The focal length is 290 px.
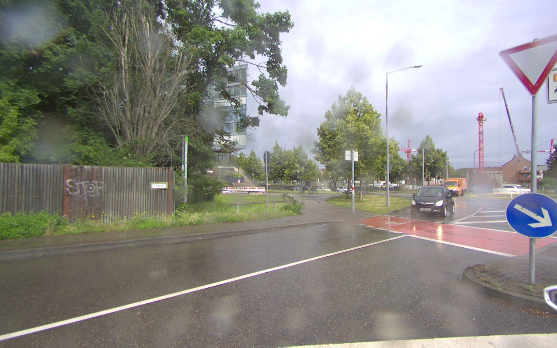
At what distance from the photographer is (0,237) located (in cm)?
760

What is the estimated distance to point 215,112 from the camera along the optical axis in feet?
57.0

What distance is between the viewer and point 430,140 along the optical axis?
257 feet

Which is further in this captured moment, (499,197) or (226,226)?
(226,226)

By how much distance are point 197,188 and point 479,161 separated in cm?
2277

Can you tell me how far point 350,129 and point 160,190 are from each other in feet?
63.3

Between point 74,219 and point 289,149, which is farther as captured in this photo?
point 289,149

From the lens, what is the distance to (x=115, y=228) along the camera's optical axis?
921 cm

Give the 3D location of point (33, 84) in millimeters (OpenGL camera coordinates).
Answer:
(-10059, 3604, -11642)

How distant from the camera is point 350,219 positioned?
1574 centimetres

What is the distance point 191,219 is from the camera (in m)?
10.5

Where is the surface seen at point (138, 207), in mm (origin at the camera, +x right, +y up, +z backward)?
(-5064, -1072, -10185)

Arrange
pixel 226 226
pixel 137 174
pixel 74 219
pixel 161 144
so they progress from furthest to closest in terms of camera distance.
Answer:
pixel 161 144
pixel 226 226
pixel 137 174
pixel 74 219

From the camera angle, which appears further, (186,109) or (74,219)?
(186,109)

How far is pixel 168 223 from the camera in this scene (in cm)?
1007

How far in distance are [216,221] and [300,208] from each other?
5.52 metres

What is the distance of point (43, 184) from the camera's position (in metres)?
8.73

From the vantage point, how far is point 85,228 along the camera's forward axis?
8.72 metres

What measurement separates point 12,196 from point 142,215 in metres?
3.53

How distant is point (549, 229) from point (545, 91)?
487 centimetres

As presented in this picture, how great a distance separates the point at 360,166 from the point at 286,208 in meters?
13.1

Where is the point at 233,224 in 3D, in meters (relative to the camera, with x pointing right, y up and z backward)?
(-1.90, -1.88, -11.48)

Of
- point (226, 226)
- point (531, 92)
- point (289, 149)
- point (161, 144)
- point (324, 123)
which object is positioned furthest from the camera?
point (289, 149)
